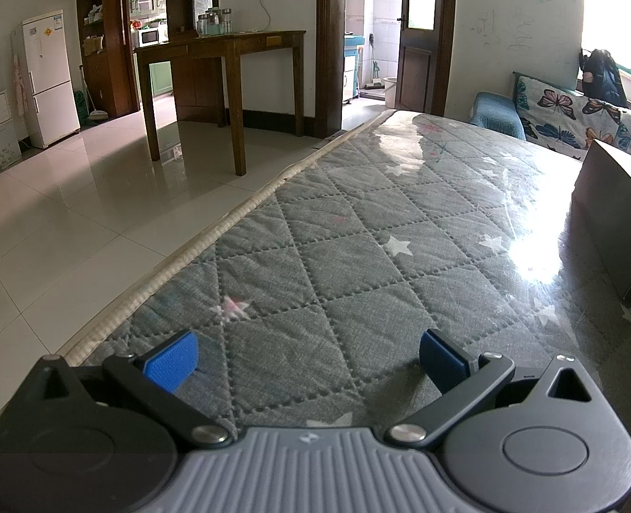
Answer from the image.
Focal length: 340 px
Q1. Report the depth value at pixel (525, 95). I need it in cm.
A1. That's 141 cm.

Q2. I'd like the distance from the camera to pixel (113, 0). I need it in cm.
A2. Maybe 239 cm.

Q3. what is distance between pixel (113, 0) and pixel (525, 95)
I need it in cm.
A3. The distance is about 397 cm.

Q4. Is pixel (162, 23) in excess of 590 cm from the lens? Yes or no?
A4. No.

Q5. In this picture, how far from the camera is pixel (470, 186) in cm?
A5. Roughly 30 cm.

